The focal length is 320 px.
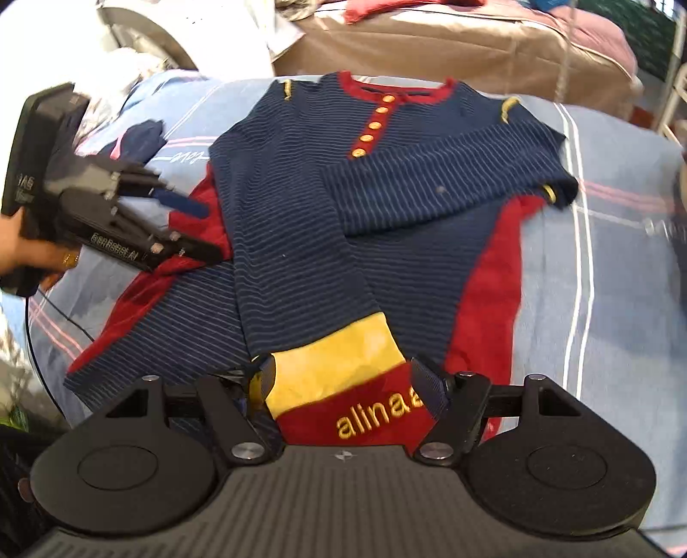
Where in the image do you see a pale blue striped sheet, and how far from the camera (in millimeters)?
[593, 274], 201 millimeters

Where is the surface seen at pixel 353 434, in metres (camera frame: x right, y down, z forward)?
(0.009, 0.089, 0.173)

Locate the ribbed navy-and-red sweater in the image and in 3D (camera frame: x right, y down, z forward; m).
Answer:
[300, 206], at (-0.033, -0.068, 0.276)

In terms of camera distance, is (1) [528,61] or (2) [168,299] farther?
(1) [528,61]

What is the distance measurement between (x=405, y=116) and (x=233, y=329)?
29.3cm

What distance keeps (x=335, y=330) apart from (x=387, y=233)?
92 mm

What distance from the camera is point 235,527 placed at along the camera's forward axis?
36 millimetres

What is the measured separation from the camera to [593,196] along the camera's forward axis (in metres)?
0.235

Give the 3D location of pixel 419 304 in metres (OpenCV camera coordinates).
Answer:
(0.055, 0.015, 0.213)

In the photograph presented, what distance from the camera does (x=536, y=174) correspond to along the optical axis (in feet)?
0.756

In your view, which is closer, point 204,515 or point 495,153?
point 204,515

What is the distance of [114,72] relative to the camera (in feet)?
1.762

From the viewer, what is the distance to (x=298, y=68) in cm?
109.3

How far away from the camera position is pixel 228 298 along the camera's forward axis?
25.3 centimetres

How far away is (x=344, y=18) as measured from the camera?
832mm

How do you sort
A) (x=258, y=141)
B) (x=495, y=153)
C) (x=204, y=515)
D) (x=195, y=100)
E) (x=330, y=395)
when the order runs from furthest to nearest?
(x=195, y=100)
(x=258, y=141)
(x=495, y=153)
(x=330, y=395)
(x=204, y=515)

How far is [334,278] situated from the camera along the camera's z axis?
23.1 cm

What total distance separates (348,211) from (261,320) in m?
0.115

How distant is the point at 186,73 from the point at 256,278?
2.362 ft
